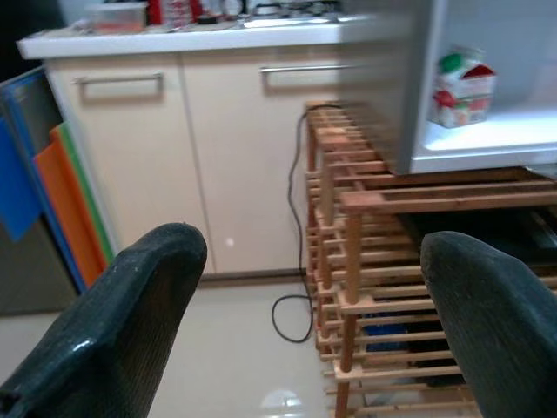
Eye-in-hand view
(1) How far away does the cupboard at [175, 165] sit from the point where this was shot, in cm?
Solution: 92.4 centimetres
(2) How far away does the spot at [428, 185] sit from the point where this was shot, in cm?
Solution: 49.5 centimetres
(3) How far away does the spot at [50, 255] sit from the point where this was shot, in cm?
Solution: 97.5 centimetres
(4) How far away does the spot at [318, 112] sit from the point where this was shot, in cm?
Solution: 78.9 centimetres
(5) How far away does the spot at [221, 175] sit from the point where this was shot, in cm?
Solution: 93.9 centimetres
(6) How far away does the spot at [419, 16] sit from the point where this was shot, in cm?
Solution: 38.3 centimetres
